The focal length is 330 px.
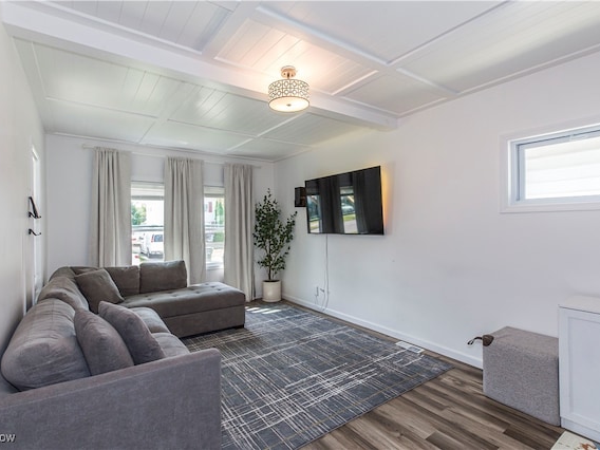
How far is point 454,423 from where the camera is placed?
221 centimetres

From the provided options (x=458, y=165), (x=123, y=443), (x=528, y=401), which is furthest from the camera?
(x=458, y=165)

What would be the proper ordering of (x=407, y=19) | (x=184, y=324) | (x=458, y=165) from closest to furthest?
(x=407, y=19)
(x=458, y=165)
(x=184, y=324)

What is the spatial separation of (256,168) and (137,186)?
6.44 ft

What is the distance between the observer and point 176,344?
233 centimetres

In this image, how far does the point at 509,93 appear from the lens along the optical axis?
2.78 m

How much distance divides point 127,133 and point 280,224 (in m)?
2.65

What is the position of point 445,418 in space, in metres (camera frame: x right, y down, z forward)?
(1.00, 1.33, 2.25)

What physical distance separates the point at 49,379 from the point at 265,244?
4264mm

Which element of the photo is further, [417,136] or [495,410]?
[417,136]

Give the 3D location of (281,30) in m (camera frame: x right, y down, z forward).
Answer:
(-0.11, -1.16, 1.93)

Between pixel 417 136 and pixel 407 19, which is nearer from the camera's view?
pixel 407 19

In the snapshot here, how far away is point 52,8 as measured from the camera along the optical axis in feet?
5.69

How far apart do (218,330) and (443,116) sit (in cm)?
347

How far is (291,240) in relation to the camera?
5518mm

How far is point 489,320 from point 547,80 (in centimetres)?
203

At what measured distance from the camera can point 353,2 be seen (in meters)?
1.75

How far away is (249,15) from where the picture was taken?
1.79m

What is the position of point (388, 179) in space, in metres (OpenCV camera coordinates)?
(1.03, -0.54, 3.83)

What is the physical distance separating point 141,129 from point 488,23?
11.8 ft

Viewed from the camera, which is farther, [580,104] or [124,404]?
[580,104]

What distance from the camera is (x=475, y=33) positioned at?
204 cm

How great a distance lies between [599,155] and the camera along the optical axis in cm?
242
